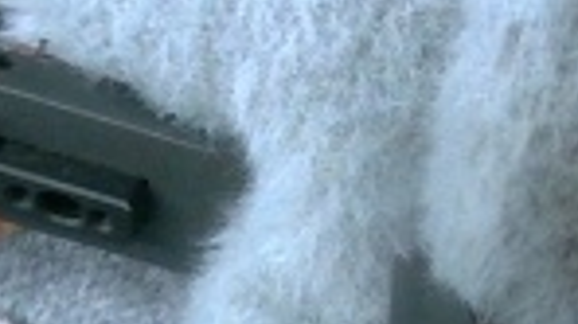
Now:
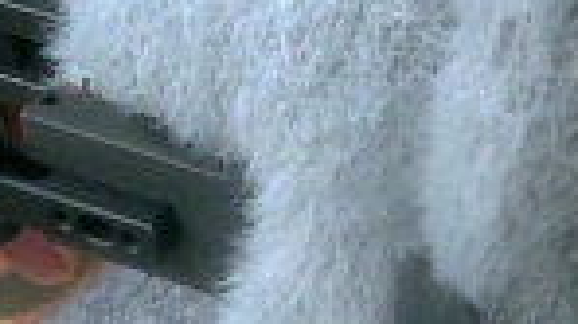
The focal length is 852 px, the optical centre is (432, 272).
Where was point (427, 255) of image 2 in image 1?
moved
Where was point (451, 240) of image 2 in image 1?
moved
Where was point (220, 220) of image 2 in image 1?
moved
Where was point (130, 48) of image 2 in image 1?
moved
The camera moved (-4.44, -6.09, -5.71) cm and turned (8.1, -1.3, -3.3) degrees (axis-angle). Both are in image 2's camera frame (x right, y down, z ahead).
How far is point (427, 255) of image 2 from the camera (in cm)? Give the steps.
Match in image 1: it moved, so can't triangulate
Depth: about 9.4 cm
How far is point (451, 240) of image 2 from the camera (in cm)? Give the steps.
Match in image 1: it moved, so can't triangulate
Depth: about 9.1 cm
